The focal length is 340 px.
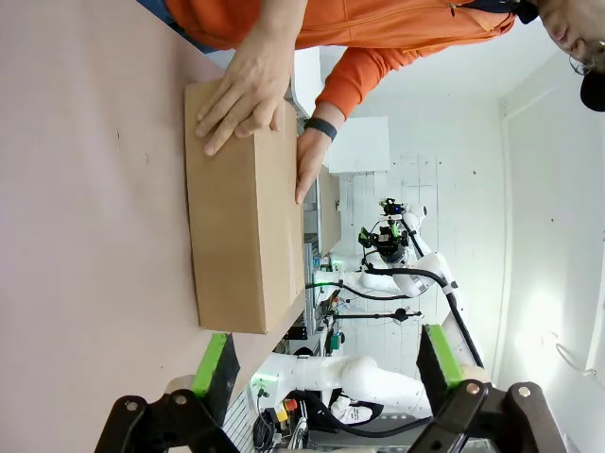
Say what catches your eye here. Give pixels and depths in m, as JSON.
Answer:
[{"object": "box", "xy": [241, 217], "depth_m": 0.431}]

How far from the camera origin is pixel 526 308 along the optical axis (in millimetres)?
2416

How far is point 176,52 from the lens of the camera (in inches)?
15.83

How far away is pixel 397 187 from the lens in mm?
3049

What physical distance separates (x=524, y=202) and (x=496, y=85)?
99.4 cm

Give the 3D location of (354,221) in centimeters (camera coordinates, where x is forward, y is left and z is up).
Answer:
(317.8, -48.8, 9.6)

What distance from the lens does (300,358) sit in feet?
3.35

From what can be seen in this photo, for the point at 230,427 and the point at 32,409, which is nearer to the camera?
the point at 32,409

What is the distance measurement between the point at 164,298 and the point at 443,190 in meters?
2.96

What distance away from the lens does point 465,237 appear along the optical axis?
290.2cm

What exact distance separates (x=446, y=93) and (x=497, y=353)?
2514 millimetres

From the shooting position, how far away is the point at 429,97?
111.54 inches

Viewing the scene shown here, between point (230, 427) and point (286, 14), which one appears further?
point (230, 427)

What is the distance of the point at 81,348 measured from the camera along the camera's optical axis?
0.25m

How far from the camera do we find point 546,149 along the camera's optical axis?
78.11 inches

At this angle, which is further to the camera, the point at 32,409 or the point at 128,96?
the point at 128,96

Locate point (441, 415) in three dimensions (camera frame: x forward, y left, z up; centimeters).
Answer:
(8.0, -3.8, -5.1)

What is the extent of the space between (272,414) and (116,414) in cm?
114.8
